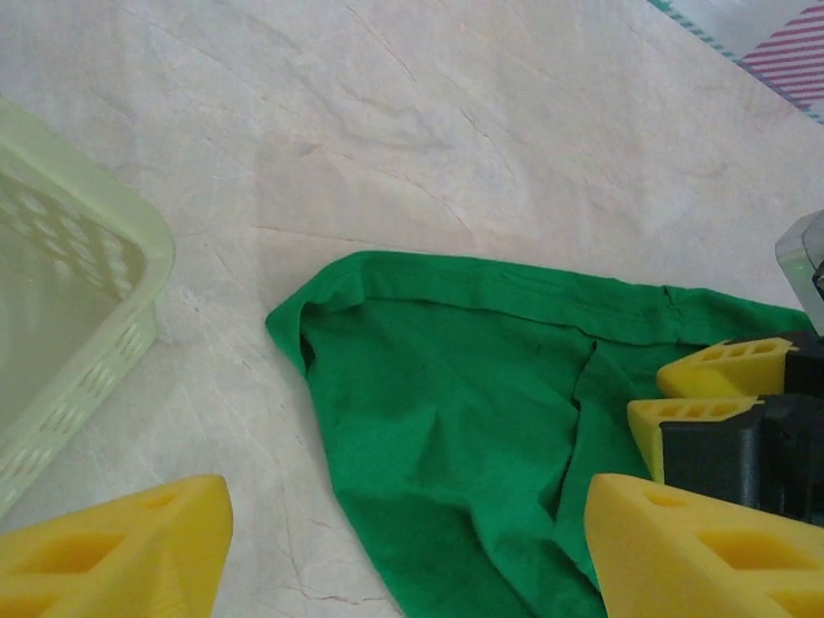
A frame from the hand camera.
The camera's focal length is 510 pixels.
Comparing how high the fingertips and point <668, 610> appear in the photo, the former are higher.
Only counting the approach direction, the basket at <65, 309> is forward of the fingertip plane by 10.6 centimeters.
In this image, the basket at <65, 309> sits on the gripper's left.
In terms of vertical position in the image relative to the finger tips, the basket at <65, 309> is further up.
